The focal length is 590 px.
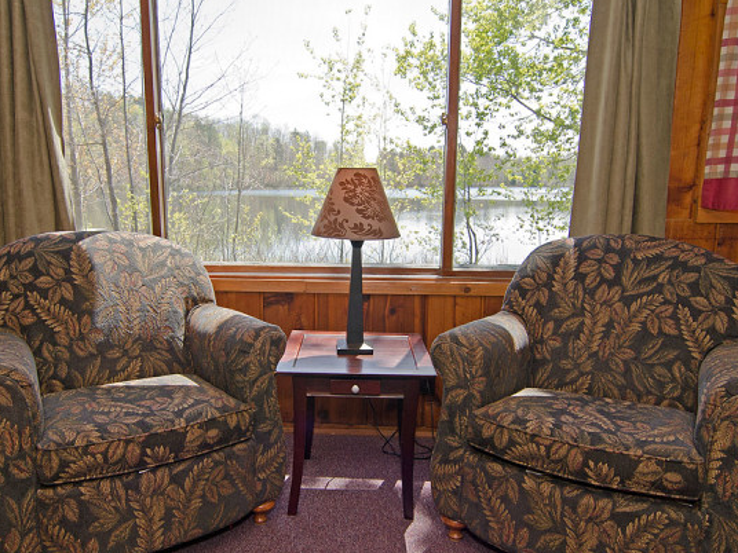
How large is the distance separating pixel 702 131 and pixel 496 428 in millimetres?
1729

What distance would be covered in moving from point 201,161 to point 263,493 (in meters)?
1.56

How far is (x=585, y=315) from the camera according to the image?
7.12 ft

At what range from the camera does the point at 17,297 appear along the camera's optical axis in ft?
6.57

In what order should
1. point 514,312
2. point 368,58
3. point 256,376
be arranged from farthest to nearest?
point 368,58 → point 514,312 → point 256,376

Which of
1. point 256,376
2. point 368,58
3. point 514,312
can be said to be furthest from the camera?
point 368,58

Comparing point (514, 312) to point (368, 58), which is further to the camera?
point (368, 58)

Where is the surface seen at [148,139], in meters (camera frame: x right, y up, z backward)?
(-1.03, 0.64, -2.70)

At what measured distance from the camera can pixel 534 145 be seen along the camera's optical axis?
2.72 metres

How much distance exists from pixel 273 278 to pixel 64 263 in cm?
91

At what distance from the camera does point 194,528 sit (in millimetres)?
1805

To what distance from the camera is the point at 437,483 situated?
197 centimetres

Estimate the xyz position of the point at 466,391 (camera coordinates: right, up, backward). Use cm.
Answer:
(31, -37, -189)

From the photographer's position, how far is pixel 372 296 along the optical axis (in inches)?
108

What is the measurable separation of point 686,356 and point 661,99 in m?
1.12

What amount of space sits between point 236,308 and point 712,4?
2.46 meters

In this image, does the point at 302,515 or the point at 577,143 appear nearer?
the point at 302,515

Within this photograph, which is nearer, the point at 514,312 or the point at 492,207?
the point at 514,312

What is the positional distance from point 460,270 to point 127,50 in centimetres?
186

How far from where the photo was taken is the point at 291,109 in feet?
8.96

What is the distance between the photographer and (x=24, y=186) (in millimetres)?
2522

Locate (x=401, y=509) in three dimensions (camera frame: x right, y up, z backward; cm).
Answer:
(12, -85, -216)

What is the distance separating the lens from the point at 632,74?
2.46 metres
